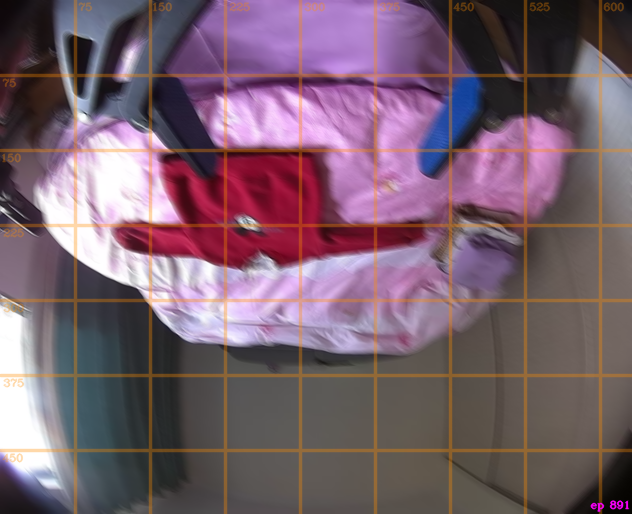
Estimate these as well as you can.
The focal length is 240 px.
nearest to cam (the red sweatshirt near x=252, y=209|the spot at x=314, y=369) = the red sweatshirt near x=252, y=209
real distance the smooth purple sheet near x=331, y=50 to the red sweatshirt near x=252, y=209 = 35.2 cm
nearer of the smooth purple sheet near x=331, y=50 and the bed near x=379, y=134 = the smooth purple sheet
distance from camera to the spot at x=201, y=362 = 240.1 cm
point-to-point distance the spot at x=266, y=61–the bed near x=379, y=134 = 23.0 cm
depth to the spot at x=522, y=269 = 122.8 cm
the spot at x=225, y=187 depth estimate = 45.1 cm
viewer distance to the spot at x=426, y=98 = 33.3 cm
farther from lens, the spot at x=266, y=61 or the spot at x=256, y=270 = the spot at x=256, y=270
